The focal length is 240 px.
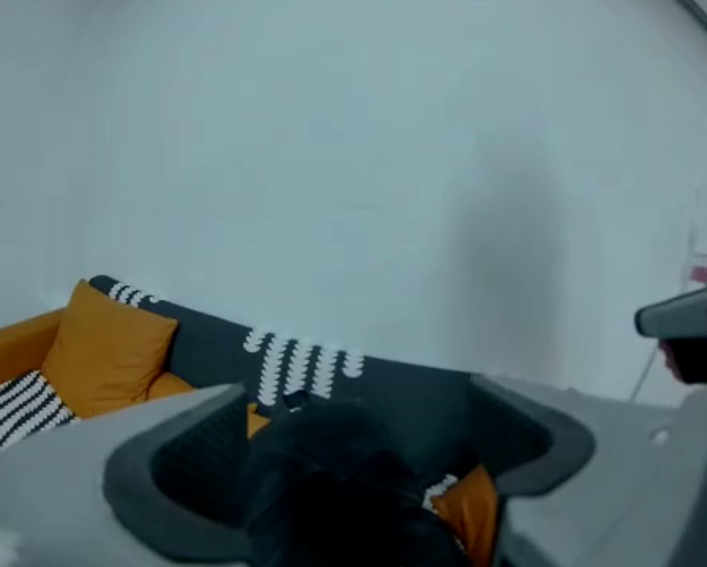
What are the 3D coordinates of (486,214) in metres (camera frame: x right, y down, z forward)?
(0.320, -0.163, 0.512)

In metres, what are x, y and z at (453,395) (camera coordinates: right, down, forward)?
(0.254, 0.289, 0.556)

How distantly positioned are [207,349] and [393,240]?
0.56 meters

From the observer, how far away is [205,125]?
1.667 feet

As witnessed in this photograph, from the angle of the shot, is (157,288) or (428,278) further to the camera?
(157,288)

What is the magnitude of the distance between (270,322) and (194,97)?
69.0cm

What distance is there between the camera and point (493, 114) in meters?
0.46

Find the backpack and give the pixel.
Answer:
(347, 553)

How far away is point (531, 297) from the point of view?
54.1 centimetres

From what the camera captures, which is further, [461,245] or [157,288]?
[157,288]

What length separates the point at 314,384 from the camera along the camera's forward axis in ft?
1.81

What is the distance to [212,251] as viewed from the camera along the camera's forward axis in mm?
584

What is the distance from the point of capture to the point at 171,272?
608 millimetres

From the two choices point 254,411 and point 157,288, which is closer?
point 254,411

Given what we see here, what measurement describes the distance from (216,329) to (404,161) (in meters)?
0.64

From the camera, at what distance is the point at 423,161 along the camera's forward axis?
1.643 ft

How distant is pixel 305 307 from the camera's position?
59.4 centimetres

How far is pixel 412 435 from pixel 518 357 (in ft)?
1.16
